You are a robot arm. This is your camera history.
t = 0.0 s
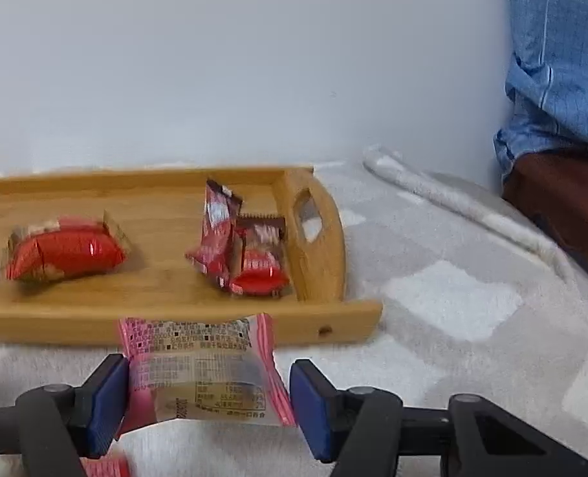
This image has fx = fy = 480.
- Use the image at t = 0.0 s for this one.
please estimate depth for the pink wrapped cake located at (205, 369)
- 135 millimeters
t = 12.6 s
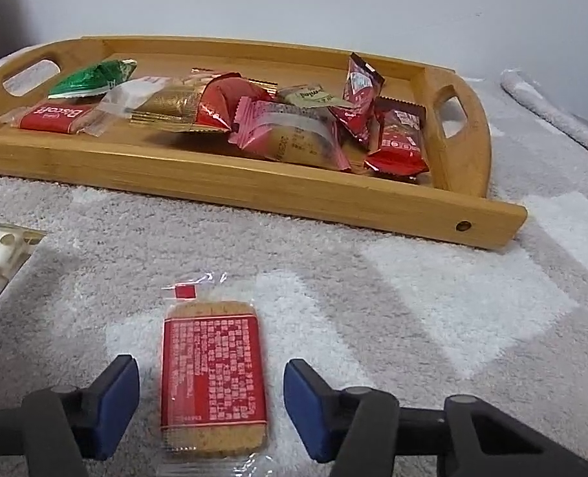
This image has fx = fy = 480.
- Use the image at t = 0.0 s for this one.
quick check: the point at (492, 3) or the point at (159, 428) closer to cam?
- the point at (159, 428)
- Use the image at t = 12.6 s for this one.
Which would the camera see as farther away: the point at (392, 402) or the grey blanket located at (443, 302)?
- the grey blanket located at (443, 302)
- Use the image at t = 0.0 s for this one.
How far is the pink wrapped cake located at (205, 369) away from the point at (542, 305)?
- 289 millimeters
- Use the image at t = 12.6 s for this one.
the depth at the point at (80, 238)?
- 226 millimeters
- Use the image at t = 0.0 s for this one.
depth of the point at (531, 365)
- 270 millimeters
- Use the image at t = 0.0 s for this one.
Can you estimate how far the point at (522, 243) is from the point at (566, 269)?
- 58 millimeters
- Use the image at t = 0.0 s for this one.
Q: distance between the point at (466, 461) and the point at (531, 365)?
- 240 millimeters
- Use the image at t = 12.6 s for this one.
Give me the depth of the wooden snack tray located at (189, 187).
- 247 millimeters
